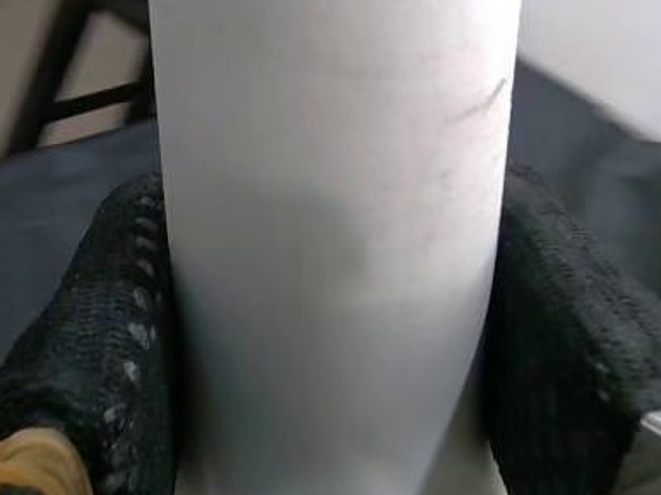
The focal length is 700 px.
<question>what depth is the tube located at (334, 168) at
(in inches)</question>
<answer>2.3 in</answer>
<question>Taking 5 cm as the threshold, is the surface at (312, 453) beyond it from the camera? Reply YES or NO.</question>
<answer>YES</answer>
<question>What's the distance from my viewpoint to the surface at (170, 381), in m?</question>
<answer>0.070 m</answer>
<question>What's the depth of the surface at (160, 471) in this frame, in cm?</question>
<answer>6.5 cm</answer>
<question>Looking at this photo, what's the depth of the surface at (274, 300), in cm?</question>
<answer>6.5 cm</answer>
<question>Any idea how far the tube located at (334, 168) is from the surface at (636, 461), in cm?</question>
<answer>3.3 cm</answer>
